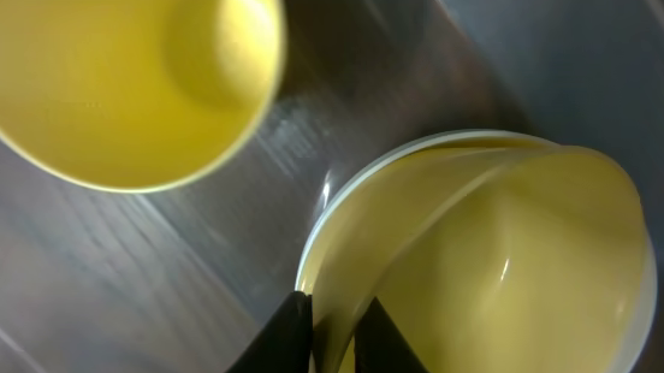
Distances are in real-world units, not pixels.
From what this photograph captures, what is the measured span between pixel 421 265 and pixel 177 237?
112mm

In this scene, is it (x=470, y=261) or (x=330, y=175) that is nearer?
(x=470, y=261)

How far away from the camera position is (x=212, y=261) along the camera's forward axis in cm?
18.6

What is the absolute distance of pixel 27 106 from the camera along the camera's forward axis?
3.66 inches

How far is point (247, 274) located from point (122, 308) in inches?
2.59

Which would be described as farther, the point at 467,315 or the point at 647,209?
the point at 647,209

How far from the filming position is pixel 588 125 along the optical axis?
0.17 m

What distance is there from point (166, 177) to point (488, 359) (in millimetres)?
131

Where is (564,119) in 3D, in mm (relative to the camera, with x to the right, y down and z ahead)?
(104, -30, 174)

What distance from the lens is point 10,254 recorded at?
18.6 centimetres

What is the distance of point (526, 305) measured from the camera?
150 mm

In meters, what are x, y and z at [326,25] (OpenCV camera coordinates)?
(-0.002, -0.068, 0.164)

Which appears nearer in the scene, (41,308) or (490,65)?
(490,65)

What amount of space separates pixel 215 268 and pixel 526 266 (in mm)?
136

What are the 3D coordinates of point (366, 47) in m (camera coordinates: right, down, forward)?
(0.015, -0.060, 0.166)

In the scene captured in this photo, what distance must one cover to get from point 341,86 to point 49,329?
7.41 inches

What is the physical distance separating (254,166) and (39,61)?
3.56 inches

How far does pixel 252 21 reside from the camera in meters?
0.16

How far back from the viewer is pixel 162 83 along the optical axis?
0.15 metres

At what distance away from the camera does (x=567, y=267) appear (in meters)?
0.15

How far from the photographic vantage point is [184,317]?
7.58 inches
